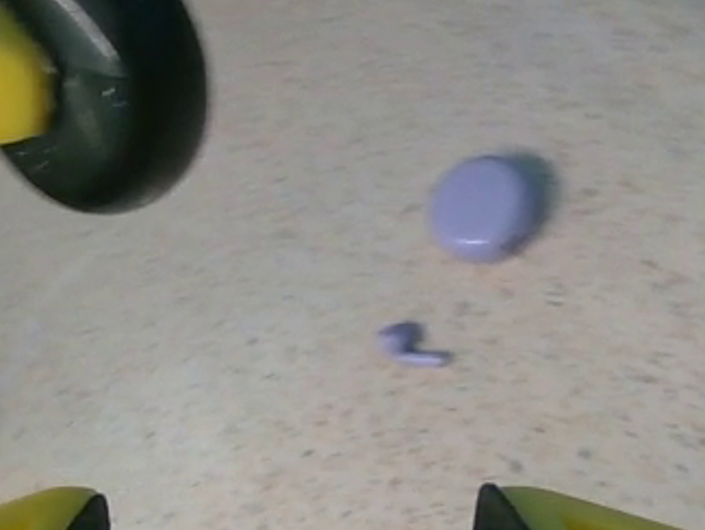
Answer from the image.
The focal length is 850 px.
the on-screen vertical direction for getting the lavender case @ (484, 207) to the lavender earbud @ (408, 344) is down
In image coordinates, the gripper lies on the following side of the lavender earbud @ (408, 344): left.
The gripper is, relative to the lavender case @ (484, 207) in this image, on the left.
